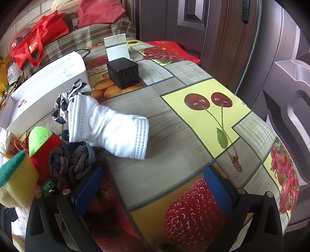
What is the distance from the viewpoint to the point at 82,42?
422 mm

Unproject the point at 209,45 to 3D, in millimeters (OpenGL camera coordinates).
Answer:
(238, 370, -378)

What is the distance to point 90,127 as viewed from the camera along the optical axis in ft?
0.31

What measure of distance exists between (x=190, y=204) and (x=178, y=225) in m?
0.02

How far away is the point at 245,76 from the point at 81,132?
15.10 inches

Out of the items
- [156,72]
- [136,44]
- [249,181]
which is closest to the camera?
[249,181]

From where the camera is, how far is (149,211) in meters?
0.09

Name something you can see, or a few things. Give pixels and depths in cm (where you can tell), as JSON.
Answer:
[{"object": "white glove", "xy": [110, 128], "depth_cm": 9.8}, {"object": "sponge", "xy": [17, 178]}, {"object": "patterned cloth", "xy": [62, 106], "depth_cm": 12.1}, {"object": "black charger", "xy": [124, 72], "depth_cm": 17.0}]

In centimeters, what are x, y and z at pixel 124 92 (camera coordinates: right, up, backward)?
(-4.8, 6.5, -18.7)

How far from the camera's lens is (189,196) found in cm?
9.3

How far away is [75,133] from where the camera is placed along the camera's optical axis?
8.4cm

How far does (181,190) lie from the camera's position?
98mm

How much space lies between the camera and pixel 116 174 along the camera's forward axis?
0.354ft

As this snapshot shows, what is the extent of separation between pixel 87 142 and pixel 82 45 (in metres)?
0.68

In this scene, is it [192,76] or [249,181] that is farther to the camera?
[192,76]

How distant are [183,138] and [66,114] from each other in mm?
146

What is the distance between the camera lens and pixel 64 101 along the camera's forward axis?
12.5 cm

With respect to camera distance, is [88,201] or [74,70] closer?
[88,201]
